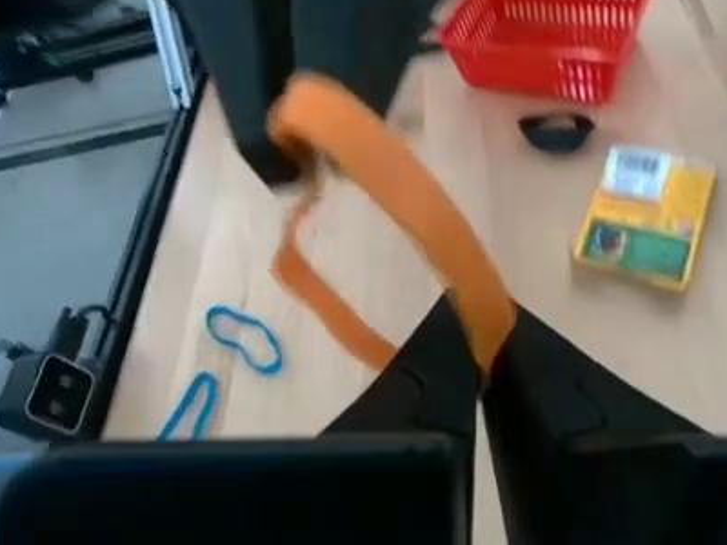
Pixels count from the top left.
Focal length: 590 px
Q: Measured side to side, is the box larger than 20 cm? Answer in JSON.
A: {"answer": false}
Q: Report the depth value at the box. I need it in cm. Answer in JSON.
A: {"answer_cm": 38.6}
